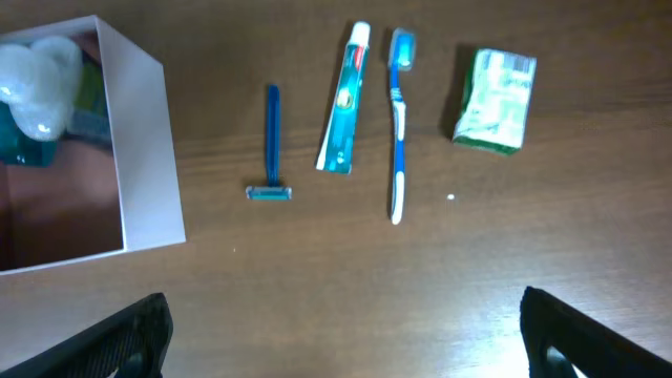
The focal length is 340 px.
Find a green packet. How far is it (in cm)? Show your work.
Position in the image: (500, 79)
Endpoints: (485, 149), (506, 52)
Size in the image = sqrt((506 - 485)**2 + (149 - 52)**2) = 99 px
Actual size ~ 8.9 cm
Distance from the camera = focal length * actual size / size in the image = 340 * 8.9 / 99 = 30.6 cm
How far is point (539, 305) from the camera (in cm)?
8.6
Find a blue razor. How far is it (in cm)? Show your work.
Position in the image: (274, 192)
Endpoints: (268, 86), (268, 200)
Size in the image = 200 - 86 = 114 px
Actual size ~ 11.5 cm
Distance from the camera = focal length * actual size / size in the image = 340 * 11.5 / 114 = 34.3 cm
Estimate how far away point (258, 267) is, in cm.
34.2
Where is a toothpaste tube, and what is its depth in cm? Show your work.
Position in the image: (334, 158)
Endpoints: (333, 171), (354, 25)
Size in the image = sqrt((354 - 333)**2 + (171 - 25)**2) = 148 px
Actual size ~ 14.5 cm
Distance from the camera = focal length * actual size / size in the image = 340 * 14.5 / 148 = 33.3 cm
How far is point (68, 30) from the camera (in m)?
0.279
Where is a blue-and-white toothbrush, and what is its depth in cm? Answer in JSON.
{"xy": [402, 46], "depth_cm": 33.2}
